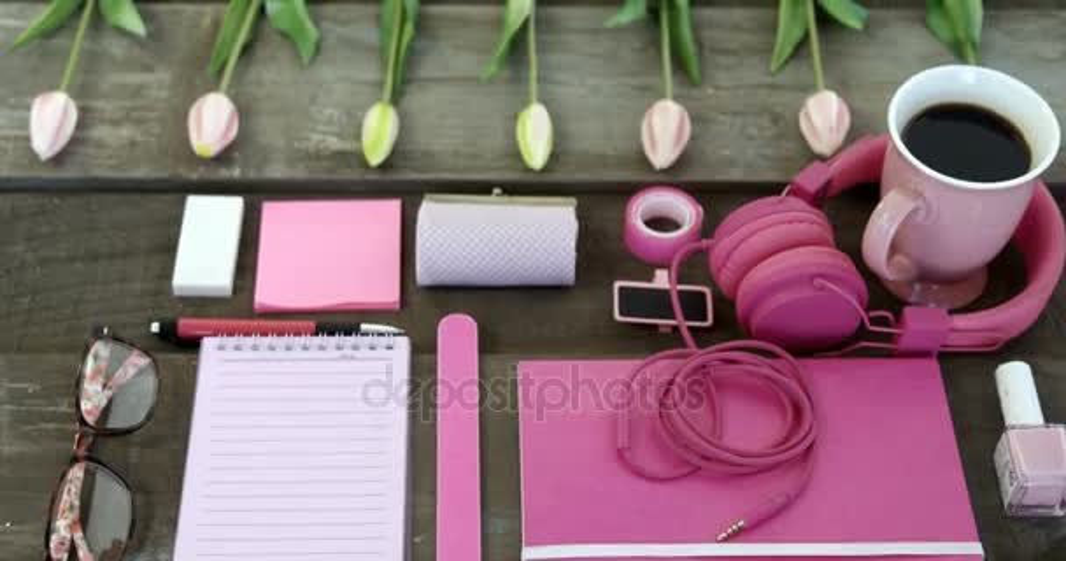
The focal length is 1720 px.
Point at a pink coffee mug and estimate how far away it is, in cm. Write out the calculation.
Location: (947, 209)
Edge pixels: (909, 300), (998, 72)
Apparent size = √((998 - 909)² + (300 - 72)²) = 245 px
Real size ≈ 12.3 cm
Distance = focal length · real size / apparent size = 1720 · 12.3 / 245 = 86.4 cm
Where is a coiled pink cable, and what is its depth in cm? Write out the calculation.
Location: (709, 437)
Edge pixels: (670, 265), (786, 504)
Apparent size = √((786 - 670)² + (504 - 265)²) = 266 px
Real size ≈ 13.4 cm
Distance = focal length · real size / apparent size = 1720 · 13.4 / 266 = 86.6 cm
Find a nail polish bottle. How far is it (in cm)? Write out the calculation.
Location: (1028, 449)
Edge pixels: (1014, 362), (1040, 516)
Apparent size = √((1040 - 1014)² + (516 - 362)²) = 156 px
Real size ≈ 7.7 cm
Distance = focal length · real size / apparent size = 1720 · 7.7 / 156 = 84.9 cm
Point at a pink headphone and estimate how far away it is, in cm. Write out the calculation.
Location: (831, 284)
Edge pixels: (677, 256), (1052, 288)
Apparent size = √((1052 - 677)² + (288 - 256)²) = 376 px
Real size ≈ 19.2 cm
Distance = focal length · real size / apparent size = 1720 · 19.2 / 376 = 87.8 cm
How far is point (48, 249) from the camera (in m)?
0.927
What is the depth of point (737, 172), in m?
0.953
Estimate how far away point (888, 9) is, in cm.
102.4
